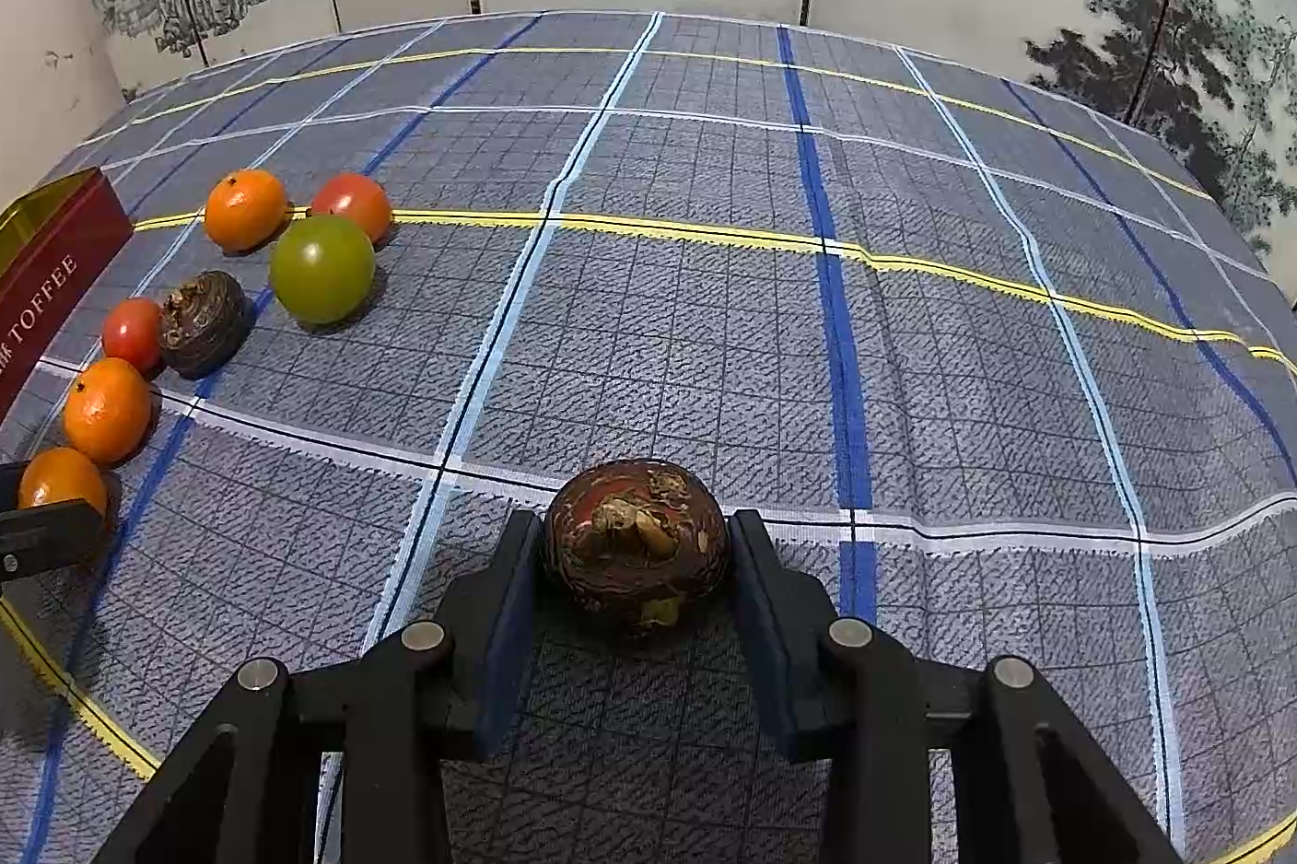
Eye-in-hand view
the dark brown mottled round fruit seen at (637,536)_width ... 0.035 m
camera-nearest of the green tomato and the orange seen at (249,199) ... The green tomato
measured distance the green tomato seen at (321,274) to the orange seen at (249,199) ... 0.087 m
